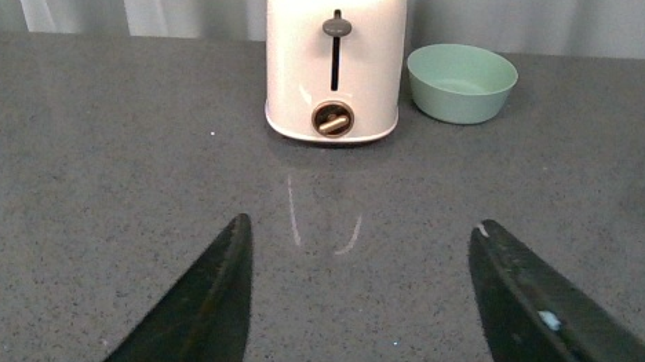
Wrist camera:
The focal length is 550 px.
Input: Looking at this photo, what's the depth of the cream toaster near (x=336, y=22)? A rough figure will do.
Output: 0.45 meters
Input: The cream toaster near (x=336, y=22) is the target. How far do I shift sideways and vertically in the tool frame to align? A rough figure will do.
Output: 0.01 meters right; 0.09 meters down
